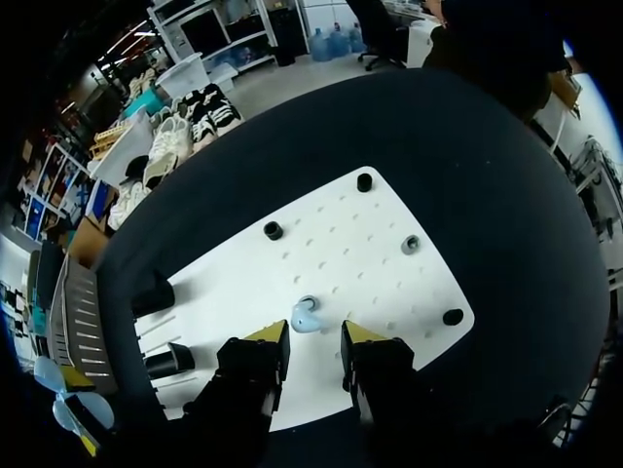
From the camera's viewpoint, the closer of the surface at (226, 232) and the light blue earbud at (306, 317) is the light blue earbud at (306, 317).
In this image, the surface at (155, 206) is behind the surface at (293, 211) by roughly 54 mm.
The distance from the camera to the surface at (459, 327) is 112 mm.
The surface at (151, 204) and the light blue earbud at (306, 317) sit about 277 mm from each other.
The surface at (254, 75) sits 1925 mm from the camera.
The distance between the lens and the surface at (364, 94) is 224 mm.
